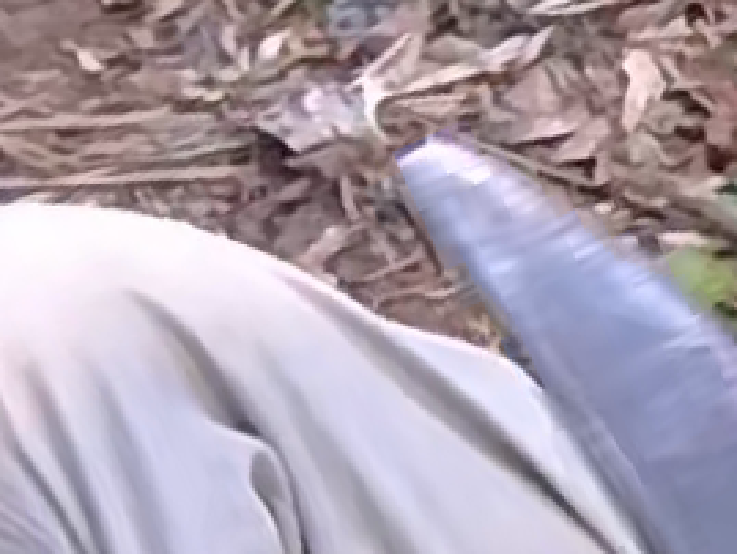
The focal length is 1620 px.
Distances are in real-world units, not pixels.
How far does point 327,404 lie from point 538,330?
0.285m

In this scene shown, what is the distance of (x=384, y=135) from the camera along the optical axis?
3.519 ft

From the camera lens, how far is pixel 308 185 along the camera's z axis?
1048mm

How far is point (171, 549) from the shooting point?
0.442m

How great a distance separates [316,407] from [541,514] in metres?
0.104

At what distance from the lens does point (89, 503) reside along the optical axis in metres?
0.435

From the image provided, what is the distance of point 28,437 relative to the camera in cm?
43.7

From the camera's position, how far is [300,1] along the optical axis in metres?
1.235

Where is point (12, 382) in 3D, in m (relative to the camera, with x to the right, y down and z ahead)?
(-0.090, 0.027, 0.439)

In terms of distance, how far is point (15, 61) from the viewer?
4.011 ft

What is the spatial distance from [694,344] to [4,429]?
0.250 metres

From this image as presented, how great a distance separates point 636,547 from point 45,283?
24.4 cm

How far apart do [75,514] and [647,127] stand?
0.704 metres

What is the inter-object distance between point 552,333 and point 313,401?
281mm

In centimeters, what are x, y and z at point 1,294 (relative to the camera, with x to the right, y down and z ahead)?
(-9.5, 0.4, 44.8)

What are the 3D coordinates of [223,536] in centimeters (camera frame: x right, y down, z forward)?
(-3.8, 7.0, 45.7)

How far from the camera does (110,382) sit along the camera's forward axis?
0.443 metres

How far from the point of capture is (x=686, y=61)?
1.127 metres
